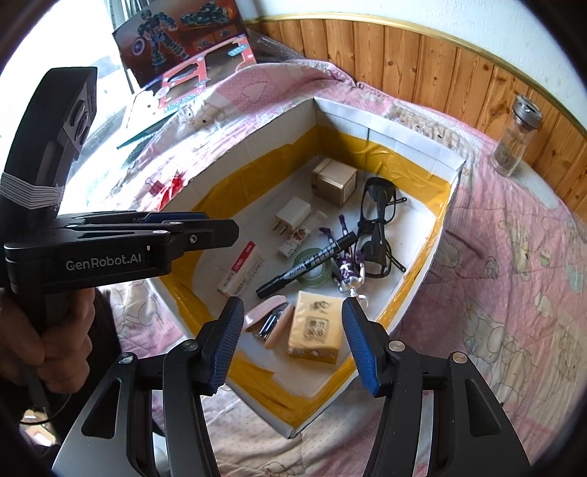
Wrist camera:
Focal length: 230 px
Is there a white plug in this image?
Yes.

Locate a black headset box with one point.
No black headset box visible.

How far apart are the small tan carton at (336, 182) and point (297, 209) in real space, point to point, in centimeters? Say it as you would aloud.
Six centimetres.

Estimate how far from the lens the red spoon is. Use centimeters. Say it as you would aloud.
No red spoon visible.

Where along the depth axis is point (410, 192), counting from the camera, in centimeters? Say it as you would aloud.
Twenty-nine centimetres.

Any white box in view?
Yes.

